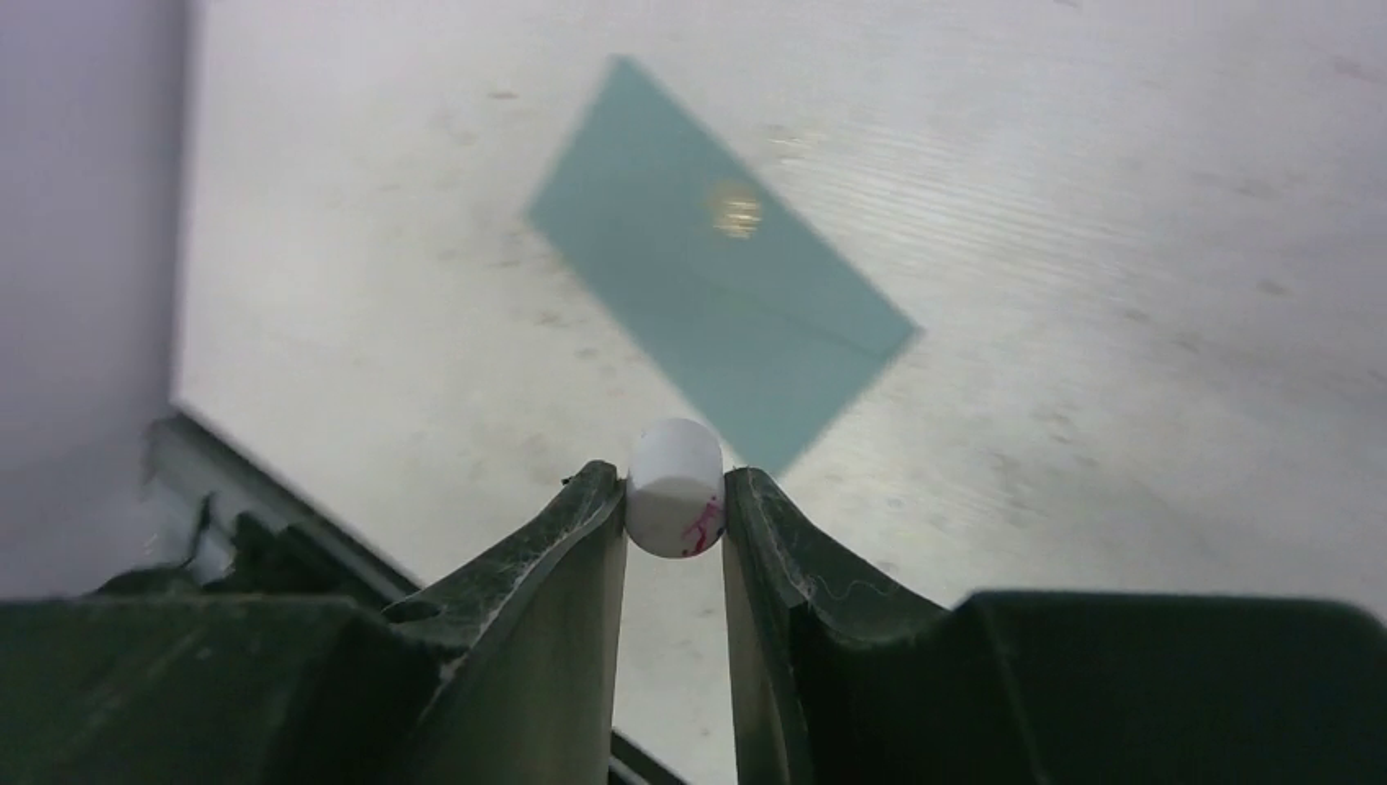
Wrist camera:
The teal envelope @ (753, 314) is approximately 10.9 centimetres in width.
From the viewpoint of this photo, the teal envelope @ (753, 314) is 35.6 centimetres away.
